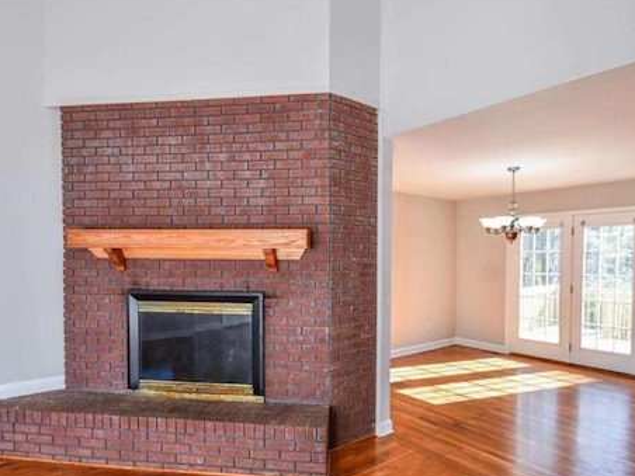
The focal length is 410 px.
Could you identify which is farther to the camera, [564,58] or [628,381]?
[628,381]

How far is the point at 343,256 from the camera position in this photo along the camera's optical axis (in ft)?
10.1

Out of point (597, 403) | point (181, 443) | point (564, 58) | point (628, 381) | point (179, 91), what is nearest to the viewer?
point (564, 58)

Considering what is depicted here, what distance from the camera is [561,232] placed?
5430 mm

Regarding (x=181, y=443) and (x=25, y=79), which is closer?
(x=181, y=443)

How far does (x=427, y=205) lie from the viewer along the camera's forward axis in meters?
6.25

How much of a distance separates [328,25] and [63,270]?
110 inches

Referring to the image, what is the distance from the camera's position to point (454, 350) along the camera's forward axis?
20.3 ft

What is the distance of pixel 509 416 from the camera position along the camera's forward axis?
139 inches

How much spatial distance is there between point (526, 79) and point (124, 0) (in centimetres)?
298

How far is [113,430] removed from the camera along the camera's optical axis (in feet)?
9.07

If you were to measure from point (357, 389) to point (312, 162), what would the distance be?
1.76 meters

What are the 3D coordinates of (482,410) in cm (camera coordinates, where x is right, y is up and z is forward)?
(152, -159, 367)

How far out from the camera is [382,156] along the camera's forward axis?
3306 millimetres

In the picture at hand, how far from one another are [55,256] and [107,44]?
1.71m

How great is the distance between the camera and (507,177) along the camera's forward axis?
4.78 m

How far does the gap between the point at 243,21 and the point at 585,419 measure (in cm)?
432

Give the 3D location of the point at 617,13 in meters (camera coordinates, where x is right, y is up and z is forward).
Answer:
(1.49, 1.11, 2.04)

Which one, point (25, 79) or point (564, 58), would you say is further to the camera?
point (25, 79)

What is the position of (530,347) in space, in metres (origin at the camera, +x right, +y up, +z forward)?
(3.06, -1.57, 5.73)

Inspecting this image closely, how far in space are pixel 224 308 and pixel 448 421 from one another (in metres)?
2.13

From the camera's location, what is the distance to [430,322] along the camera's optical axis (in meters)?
6.29

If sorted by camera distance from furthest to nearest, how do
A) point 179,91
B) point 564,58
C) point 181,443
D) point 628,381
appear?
point 628,381
point 179,91
point 181,443
point 564,58
